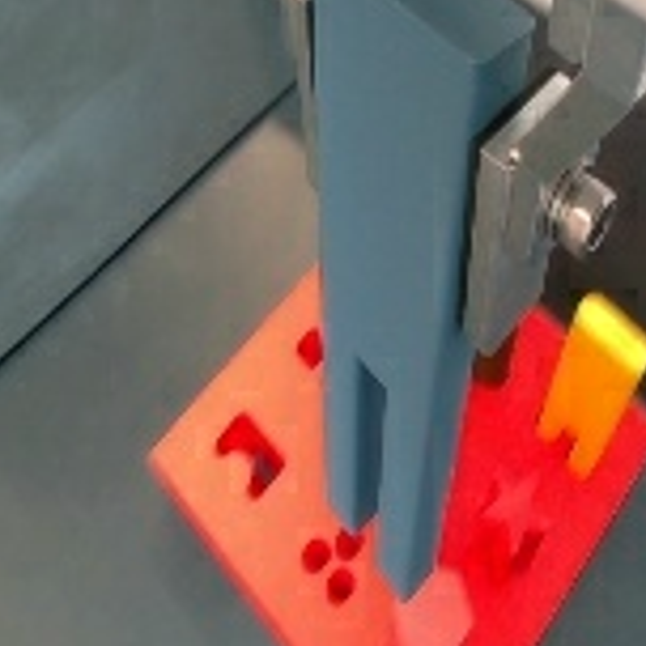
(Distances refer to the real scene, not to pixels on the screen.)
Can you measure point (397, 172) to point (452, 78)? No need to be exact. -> 2 centimetres.
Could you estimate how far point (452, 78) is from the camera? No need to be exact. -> 11 centimetres.
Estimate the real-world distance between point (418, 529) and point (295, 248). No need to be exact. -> 37 centimetres.
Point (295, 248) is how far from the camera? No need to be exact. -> 54 centimetres.
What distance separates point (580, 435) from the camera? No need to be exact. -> 37 centimetres.
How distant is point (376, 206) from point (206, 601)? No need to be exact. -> 35 centimetres.
